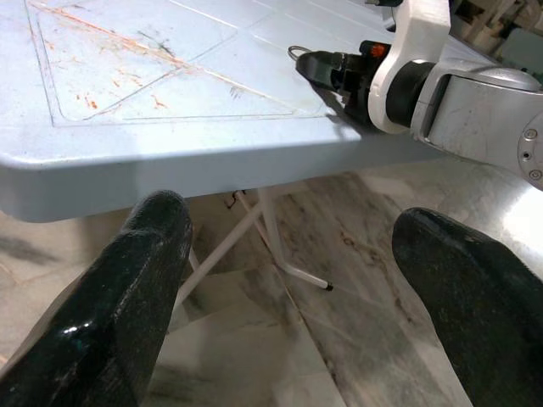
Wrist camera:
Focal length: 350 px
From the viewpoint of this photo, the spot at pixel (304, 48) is 38.0 centimeters away.
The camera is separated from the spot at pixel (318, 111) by 29.3 centimeters.
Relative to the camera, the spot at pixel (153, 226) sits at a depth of 7.7 centimeters.
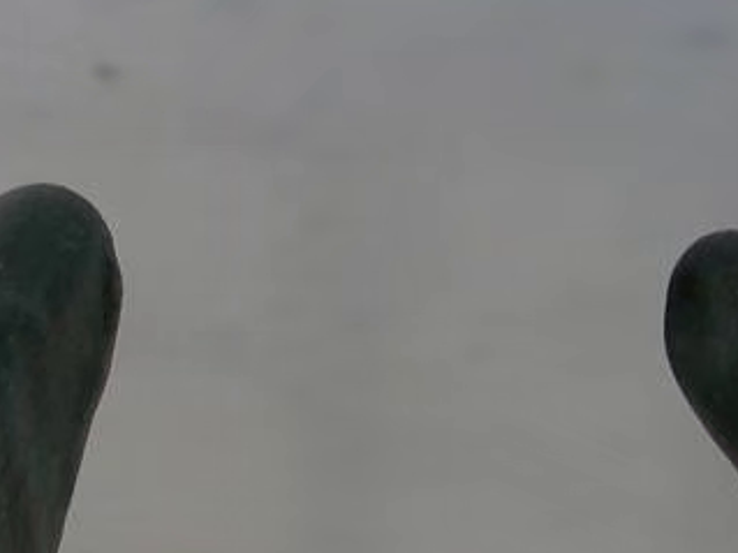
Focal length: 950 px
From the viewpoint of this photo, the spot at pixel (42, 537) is 7.9 centimeters away.
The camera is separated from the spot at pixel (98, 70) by 66.6 centimeters.
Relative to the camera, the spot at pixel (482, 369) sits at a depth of 79.3 centimeters.
